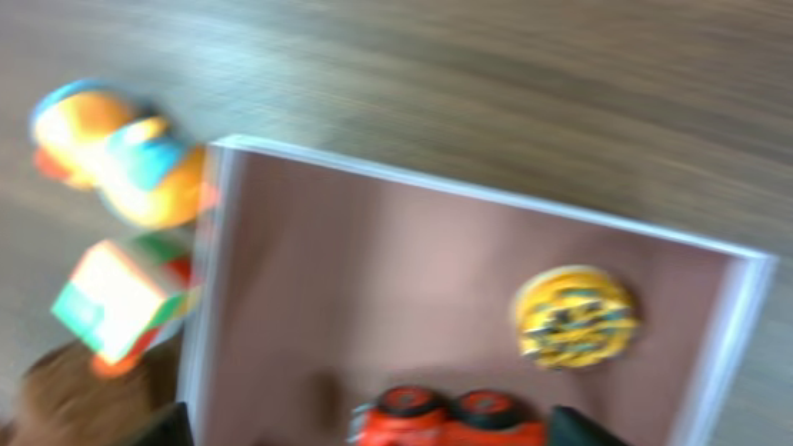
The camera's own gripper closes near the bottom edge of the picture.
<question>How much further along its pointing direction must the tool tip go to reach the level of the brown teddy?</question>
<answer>about 126mm</answer>
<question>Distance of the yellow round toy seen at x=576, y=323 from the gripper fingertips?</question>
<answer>about 148mm</answer>
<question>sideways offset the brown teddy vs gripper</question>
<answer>165mm left</answer>
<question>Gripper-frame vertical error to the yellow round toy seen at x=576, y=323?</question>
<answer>44mm down</answer>
